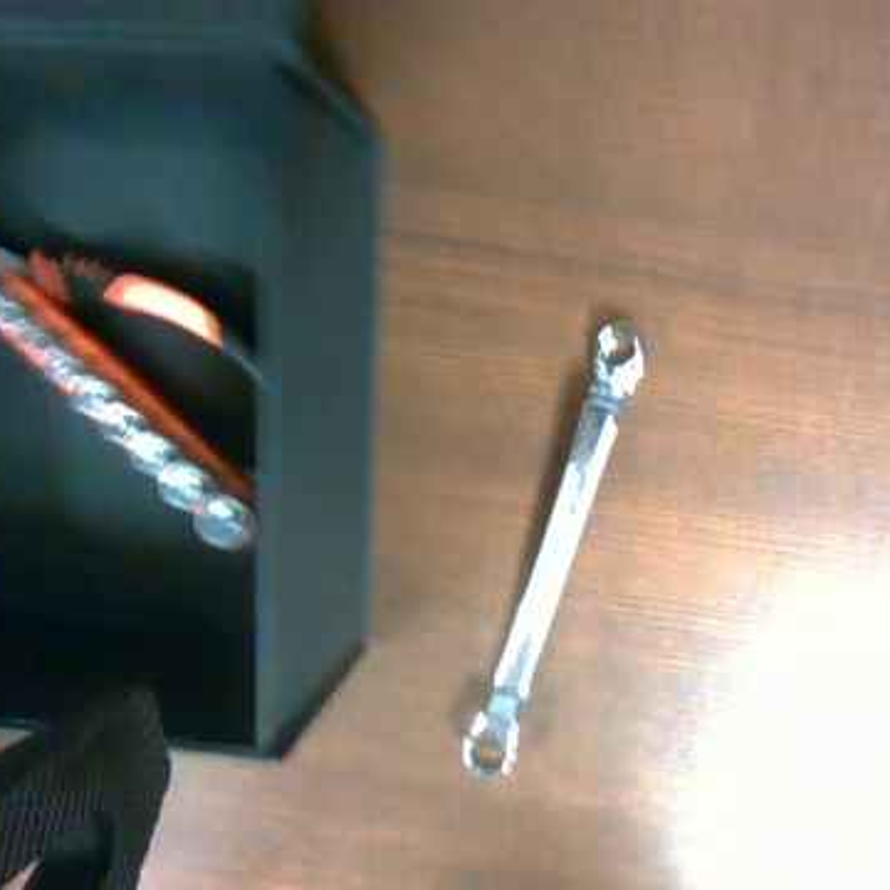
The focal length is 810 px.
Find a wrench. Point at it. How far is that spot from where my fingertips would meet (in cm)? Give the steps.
Where the fingertips would meet: pixel (549, 736), depth ≈ 9.5 cm
Wrench: pixel (490, 742), depth ≈ 29.6 cm
Ahead = object depth - fingertip depth = 29.6 - 9.5 = 20.1 cm
Right of the fingertips ≈ -2.2 cm
Down from the fingertips ≈ 7.6 cm
Distance = sqrt(ahead^2 + right^2 + down^2) = sqrt(20.1^2 + (-2.2)^2 + 7.6^2) = 21.6 cm
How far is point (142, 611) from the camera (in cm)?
29.4
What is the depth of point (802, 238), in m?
0.263
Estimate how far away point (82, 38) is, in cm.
18.8
